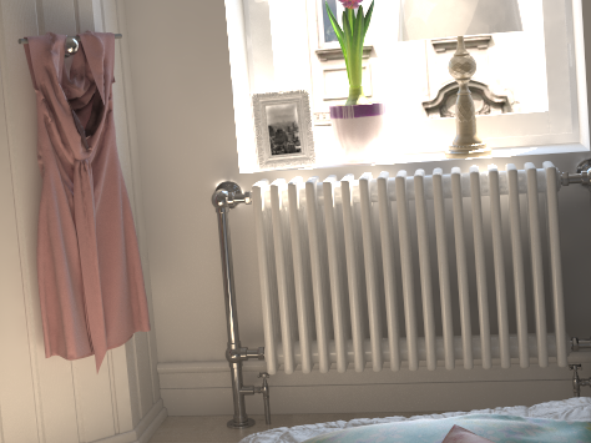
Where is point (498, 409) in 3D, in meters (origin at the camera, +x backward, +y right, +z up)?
(-1.50, 0.27, -0.25)

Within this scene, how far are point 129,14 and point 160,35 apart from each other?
0.36ft

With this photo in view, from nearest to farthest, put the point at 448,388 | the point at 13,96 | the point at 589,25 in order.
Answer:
the point at 13,96 → the point at 589,25 → the point at 448,388

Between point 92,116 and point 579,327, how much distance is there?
141cm

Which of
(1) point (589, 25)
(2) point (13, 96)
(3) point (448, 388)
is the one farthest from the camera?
(3) point (448, 388)

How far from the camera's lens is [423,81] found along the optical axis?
323 cm

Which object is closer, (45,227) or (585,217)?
(45,227)

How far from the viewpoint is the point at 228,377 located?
319 cm

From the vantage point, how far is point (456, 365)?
3079 mm

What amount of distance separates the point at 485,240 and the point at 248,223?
2.15 ft

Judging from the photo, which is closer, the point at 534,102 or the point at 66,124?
the point at 66,124

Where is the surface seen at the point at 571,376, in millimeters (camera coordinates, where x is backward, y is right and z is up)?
(-3043, 743, -415)

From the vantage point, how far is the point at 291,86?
10.8 ft

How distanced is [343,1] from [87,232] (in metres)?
0.98

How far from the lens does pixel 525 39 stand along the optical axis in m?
3.17

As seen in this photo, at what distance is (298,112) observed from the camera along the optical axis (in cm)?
313

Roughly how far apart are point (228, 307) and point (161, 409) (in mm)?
399

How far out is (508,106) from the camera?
10.5 feet

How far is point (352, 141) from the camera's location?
3.08m

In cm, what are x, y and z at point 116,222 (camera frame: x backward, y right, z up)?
(-285, -47, 0)

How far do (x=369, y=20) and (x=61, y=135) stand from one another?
3.06 feet

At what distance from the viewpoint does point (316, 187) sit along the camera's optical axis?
9.68 feet

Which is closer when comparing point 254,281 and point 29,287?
point 29,287
